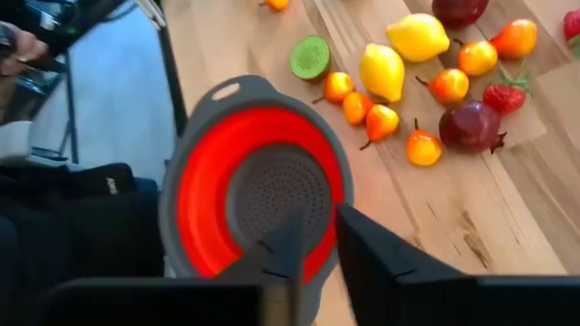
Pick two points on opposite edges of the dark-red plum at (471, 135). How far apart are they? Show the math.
Real size ≈ 4.3 cm
Edges: (470, 103), (473, 153)
Size in pixels = sqrt((473 - 470)^2 + (153 - 103)^2) = 50 px
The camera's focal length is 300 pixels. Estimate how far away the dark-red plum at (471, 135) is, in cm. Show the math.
Distance = focal length * real size / size in pixels = 300 * 4.3 / 50 = 25.8 cm
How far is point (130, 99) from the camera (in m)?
1.816
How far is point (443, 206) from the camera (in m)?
0.275
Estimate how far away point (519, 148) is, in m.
0.259
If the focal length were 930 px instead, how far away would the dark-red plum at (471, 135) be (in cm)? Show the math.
Distance = focal length * real size / size in pixels = 930 * 4.3 / 50 = 80.0 cm
